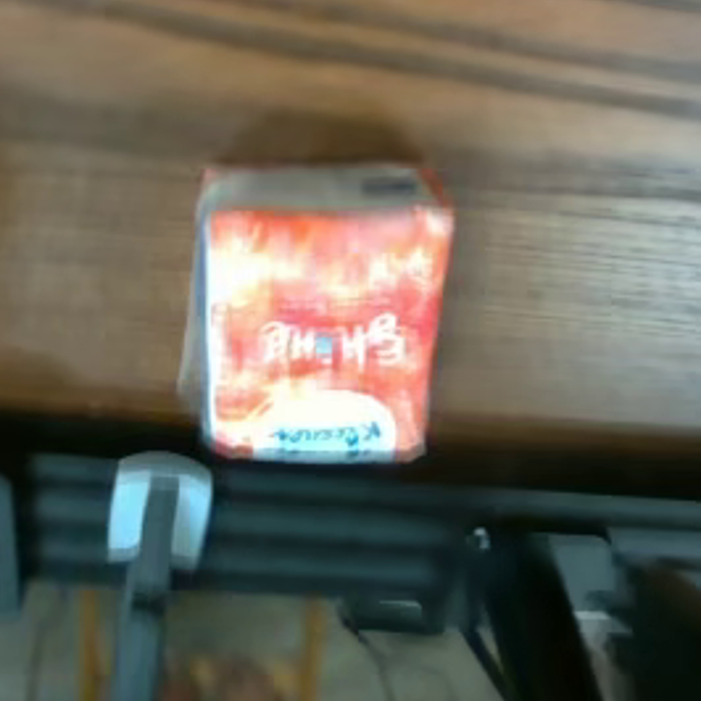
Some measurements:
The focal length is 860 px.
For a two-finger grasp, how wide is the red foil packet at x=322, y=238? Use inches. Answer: That'd be about 2.1in.
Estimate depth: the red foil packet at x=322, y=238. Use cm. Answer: That's 18.0cm.
